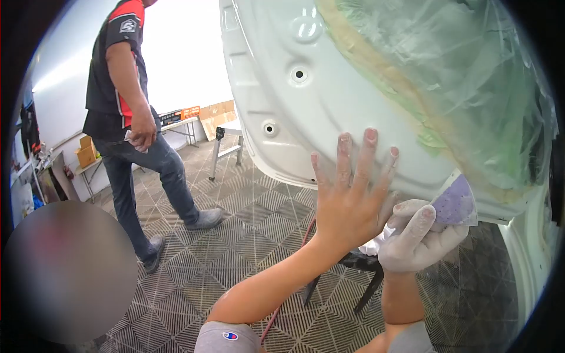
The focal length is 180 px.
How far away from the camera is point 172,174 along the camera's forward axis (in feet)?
2.383

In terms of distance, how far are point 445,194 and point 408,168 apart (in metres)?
0.075

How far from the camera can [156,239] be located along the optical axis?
0.858 m

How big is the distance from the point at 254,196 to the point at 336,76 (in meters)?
1.317

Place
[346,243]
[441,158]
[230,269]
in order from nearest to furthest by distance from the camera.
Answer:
[441,158]
[346,243]
[230,269]

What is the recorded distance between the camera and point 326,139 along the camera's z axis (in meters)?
0.203

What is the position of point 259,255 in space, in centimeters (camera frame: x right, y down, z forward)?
(-16.6, 41.3, 92.0)

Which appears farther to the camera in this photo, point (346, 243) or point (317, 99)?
point (346, 243)

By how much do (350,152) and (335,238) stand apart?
11.6 cm

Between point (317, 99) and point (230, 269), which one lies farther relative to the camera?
point (230, 269)

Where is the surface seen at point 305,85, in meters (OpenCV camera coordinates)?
(0.018, -0.104, 0.178)

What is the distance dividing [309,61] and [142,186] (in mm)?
2150

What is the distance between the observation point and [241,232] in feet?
3.496

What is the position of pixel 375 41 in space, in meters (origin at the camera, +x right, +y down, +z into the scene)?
(0.083, -0.135, 0.121)

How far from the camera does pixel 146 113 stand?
1.249ft

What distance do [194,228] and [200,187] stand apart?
0.555m

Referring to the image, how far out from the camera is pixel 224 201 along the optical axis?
1.336 meters

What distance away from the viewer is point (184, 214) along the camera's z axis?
906 millimetres

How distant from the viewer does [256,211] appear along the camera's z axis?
1261 mm

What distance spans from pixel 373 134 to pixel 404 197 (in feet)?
0.321

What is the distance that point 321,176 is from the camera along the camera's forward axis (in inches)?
8.75

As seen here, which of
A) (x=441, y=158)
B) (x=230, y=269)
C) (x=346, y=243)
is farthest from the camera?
(x=230, y=269)
